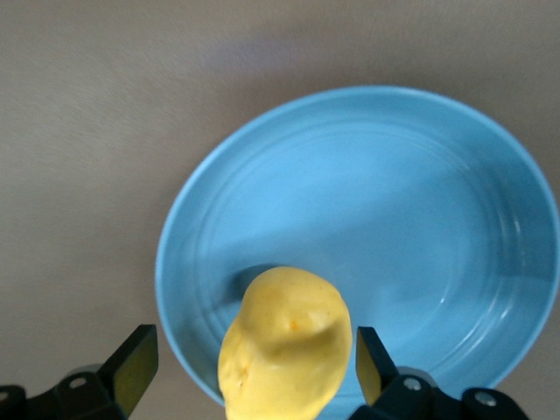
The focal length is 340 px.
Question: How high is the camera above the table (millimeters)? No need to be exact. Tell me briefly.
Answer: The lens's height over the table is 171 mm.

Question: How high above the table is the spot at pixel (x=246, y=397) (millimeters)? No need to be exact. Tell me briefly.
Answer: Measured up from the table, the spot at pixel (x=246, y=397) is at 46 mm.

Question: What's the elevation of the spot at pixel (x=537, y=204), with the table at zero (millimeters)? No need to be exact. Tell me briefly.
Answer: Measured up from the table, the spot at pixel (x=537, y=204) is at 22 mm.

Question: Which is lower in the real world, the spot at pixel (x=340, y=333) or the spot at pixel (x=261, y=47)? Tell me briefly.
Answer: The one that's lower is the spot at pixel (x=261, y=47).

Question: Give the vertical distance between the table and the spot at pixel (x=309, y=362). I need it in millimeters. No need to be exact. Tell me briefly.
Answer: Relative to the table, the height of the spot at pixel (x=309, y=362) is 49 mm.

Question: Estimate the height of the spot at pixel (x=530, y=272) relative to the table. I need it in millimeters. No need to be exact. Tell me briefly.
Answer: The spot at pixel (x=530, y=272) is 16 mm above the table.

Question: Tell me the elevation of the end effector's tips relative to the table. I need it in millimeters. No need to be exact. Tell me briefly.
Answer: The fingertips are 33 mm off the table.

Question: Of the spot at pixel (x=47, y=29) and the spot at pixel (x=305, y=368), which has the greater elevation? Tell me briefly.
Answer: The one that's higher is the spot at pixel (x=305, y=368).

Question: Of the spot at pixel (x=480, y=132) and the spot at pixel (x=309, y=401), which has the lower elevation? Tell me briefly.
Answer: The one that's lower is the spot at pixel (x=480, y=132).

